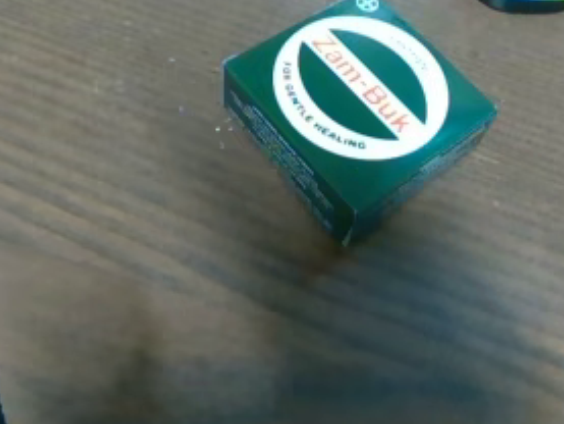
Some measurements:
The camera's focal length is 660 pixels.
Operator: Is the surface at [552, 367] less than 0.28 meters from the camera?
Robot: Yes
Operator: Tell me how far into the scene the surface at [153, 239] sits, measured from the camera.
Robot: 0.205 meters
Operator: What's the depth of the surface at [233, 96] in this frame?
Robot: 0.215 meters
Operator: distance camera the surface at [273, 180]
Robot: 0.218 meters
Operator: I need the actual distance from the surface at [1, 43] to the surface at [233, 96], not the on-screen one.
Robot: 0.087 meters
